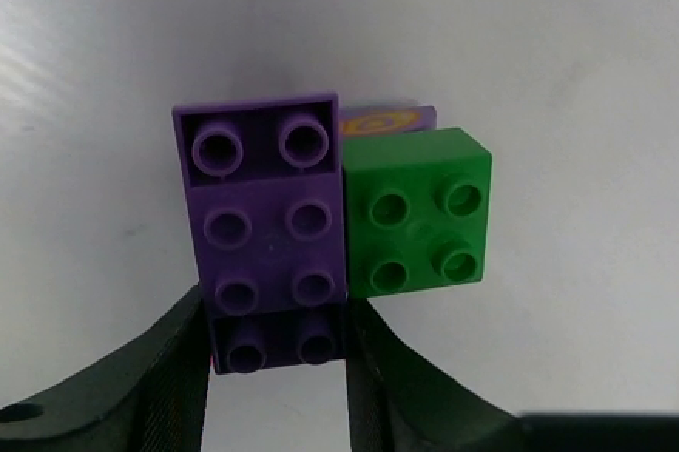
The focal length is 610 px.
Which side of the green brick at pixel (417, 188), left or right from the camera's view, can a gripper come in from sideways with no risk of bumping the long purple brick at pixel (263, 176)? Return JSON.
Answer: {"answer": "right"}
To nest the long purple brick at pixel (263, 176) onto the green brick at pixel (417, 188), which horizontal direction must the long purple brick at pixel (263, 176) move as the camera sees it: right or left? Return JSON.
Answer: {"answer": "right"}
